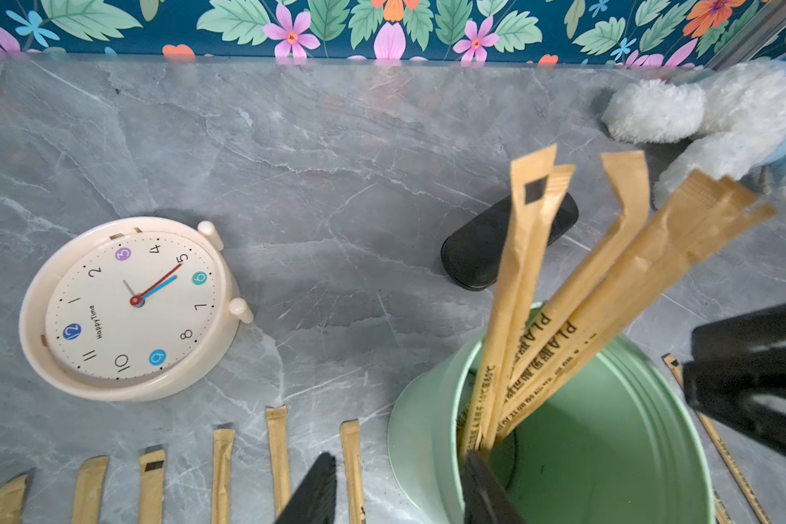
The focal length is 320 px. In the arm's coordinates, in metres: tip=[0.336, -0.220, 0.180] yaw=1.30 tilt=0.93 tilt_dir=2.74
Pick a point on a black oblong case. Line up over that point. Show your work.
Black oblong case: pixel (487, 241)
Where the gripper would land: (365, 457)
Error right in the picture ≈ 0.099 m
Error up in the picture ≈ 0.166 m
Picture right, in the arm's axes = (cos(yaw), sin(yaw)) = (cos(1.30), sin(1.30)) = (0.267, 0.964)
Picture up, in the arm's axes = (-sin(yaw), cos(yaw)) = (-0.964, 0.267)
Move = error right × picture right + error up × picture up = 0.099 × (0.267, 0.964) + 0.166 × (-0.964, 0.267) = (-0.134, 0.140) m
Target = tip + move = (0.336, -0.220) + (-0.134, 0.140) = (0.202, -0.080) m
Distance to move = √((-0.134)² + 0.140²) = 0.194 m
Lined up already (within 0.02 m)? 0.194 ≥ 0.02, so no
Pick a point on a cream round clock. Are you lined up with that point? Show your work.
Cream round clock: pixel (131, 305)
Where the gripper would land: (365, 457)
Error right in the picture ≈ -0.171 m
Error up in the picture ≈ 0.090 m
Picture right, in the arm's axes = (cos(yaw), sin(yaw)) = (cos(1.30), sin(1.30)) = (0.267, 0.964)
Picture up, in the arm's axes = (-sin(yaw), cos(yaw)) = (-0.964, 0.267)
Move = error right × picture right + error up × picture up = -0.171 × (0.267, 0.964) + 0.090 × (-0.964, 0.267) = (-0.132, -0.141) m
Target = tip + move = (0.336, -0.220) + (-0.132, -0.141) = (0.204, -0.361) m
Distance to move = √((-0.132)² + (-0.141)²) = 0.193 m
Lined up (within 0.02 m)? 0.193 ≥ 0.02, so no
